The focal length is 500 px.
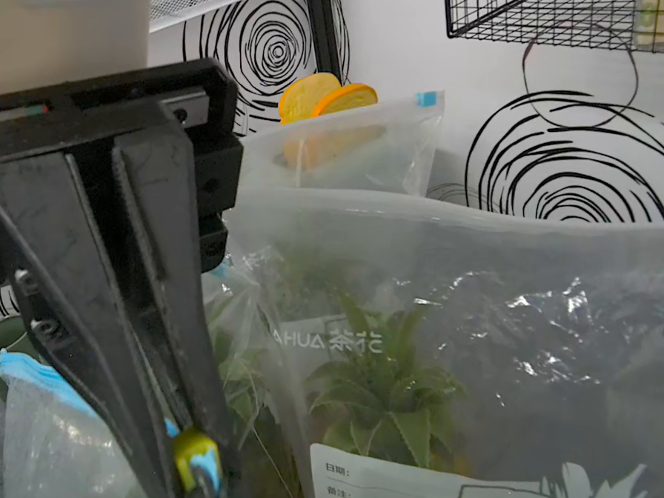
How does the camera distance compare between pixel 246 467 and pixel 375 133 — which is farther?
pixel 375 133

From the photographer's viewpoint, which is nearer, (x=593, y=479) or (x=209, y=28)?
(x=593, y=479)

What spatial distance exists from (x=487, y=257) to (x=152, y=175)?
0.587 ft

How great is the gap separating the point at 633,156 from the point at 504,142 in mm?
151

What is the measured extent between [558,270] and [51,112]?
8.42 inches

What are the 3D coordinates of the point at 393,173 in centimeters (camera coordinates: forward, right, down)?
(39.5, 4.2, -5.5)

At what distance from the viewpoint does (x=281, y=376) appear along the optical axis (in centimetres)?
29.5

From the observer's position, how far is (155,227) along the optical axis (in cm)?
11.0

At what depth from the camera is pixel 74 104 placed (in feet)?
0.402

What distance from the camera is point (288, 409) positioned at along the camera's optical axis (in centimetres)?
30.5

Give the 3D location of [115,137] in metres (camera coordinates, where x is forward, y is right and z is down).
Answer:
(0.115, -0.054, -0.026)

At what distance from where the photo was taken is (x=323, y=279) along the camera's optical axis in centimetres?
27.5

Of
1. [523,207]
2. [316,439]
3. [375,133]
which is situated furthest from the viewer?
[523,207]

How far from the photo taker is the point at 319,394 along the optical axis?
29.1 centimetres

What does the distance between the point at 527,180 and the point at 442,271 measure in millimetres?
513

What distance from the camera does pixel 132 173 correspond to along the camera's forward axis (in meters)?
0.111

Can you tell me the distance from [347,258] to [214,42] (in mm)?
640

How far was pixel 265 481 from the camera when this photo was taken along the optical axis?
13.41 inches

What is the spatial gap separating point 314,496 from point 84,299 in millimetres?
252

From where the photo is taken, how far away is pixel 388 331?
10.83 inches

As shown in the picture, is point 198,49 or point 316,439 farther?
point 198,49

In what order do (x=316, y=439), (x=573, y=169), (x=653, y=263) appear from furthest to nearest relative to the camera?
1. (x=573, y=169)
2. (x=316, y=439)
3. (x=653, y=263)

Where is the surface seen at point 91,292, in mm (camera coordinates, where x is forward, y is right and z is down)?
(98, -51, 9)
